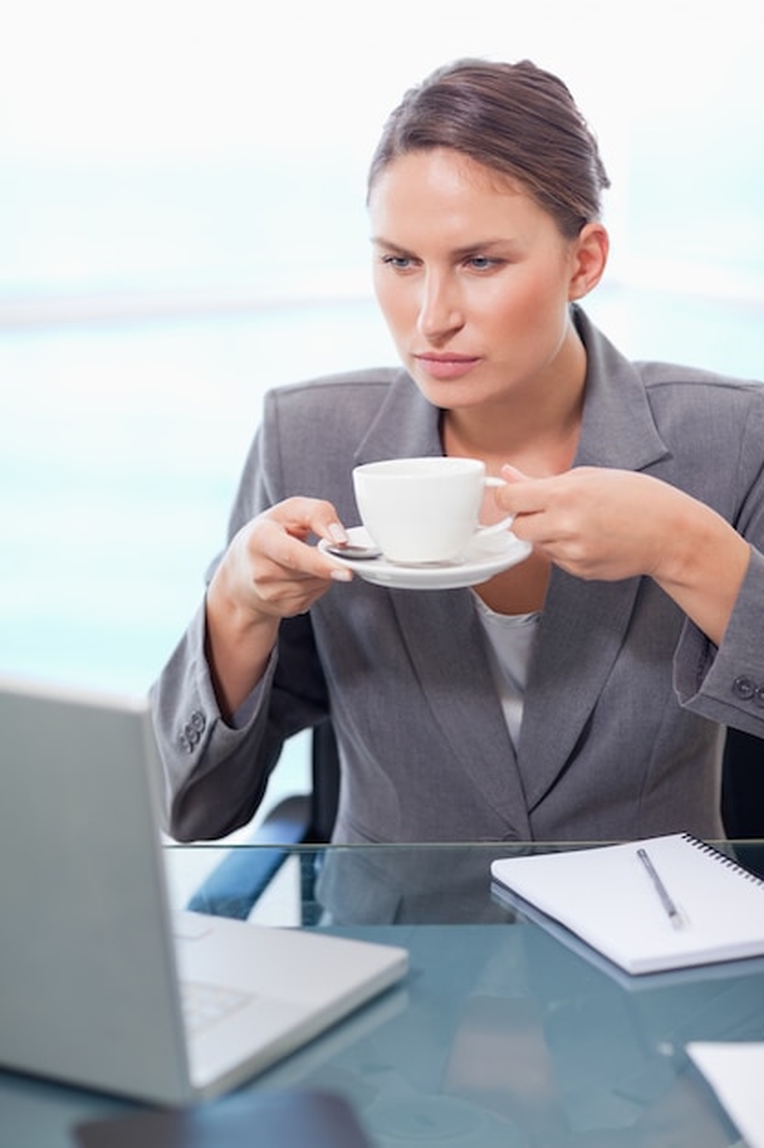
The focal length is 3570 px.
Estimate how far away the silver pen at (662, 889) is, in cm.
234.4
